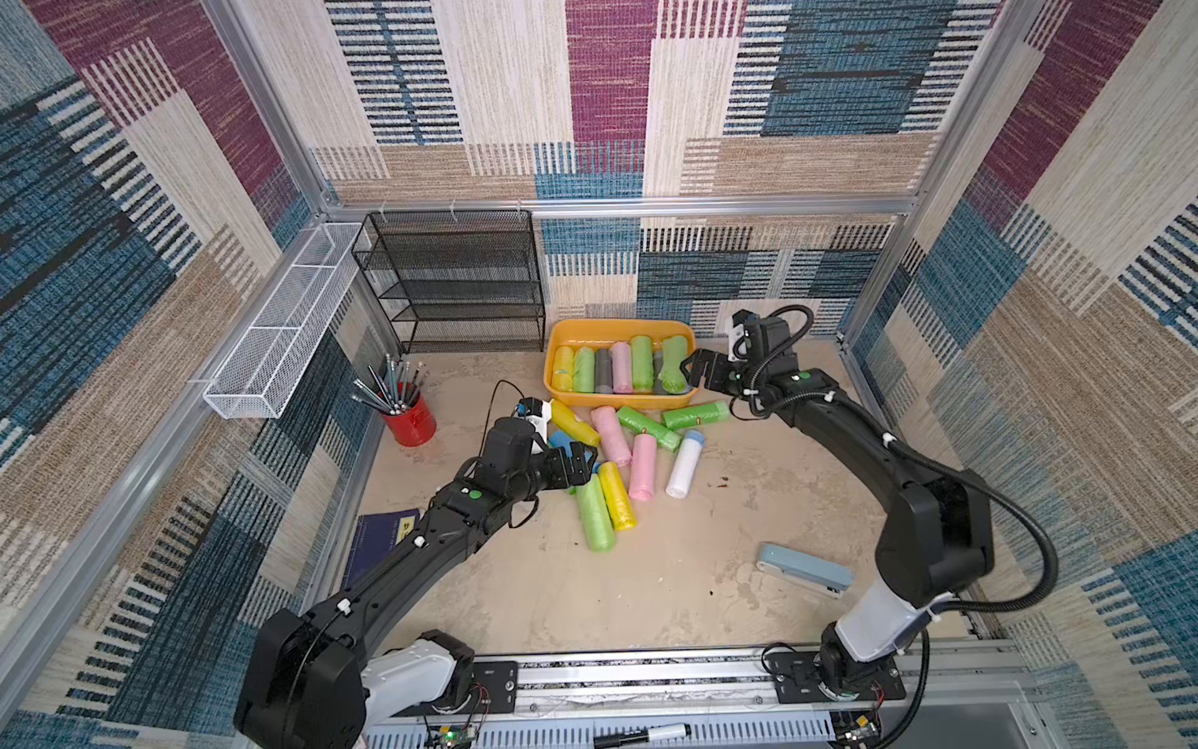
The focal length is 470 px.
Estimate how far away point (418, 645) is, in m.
0.632
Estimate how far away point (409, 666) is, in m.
0.568
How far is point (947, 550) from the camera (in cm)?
48.4
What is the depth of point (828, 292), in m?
1.162
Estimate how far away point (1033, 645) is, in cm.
75.1
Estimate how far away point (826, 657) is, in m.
0.680
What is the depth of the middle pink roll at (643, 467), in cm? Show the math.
Edges: (643, 434), (643, 500)
Physical size ≈ 14.2 cm
Size in the image = 500 - 434 = 66 px
Distance = focal length * physical size / size in the image = 470 * 14.2 / 66 = 101.1 cm
